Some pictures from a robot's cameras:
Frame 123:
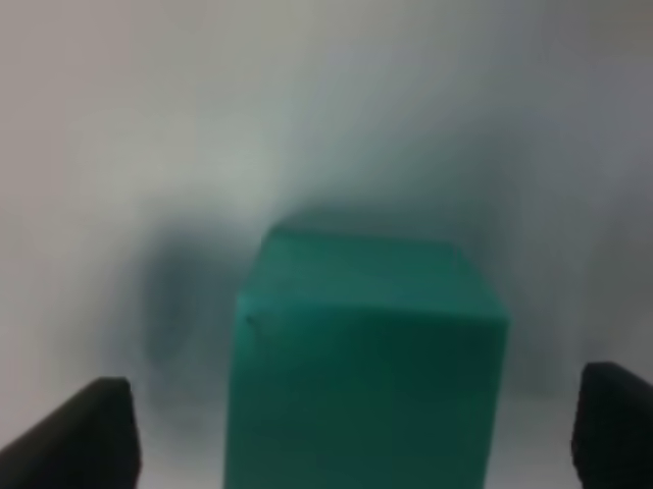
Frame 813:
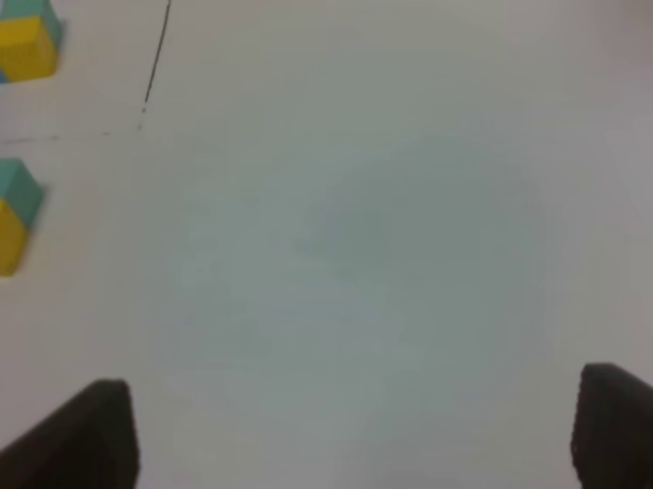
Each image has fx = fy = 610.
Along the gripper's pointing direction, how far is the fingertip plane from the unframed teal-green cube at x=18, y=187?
approx. 34.0 cm
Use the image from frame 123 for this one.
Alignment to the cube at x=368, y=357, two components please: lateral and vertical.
right 0.3 cm and up 1.9 cm
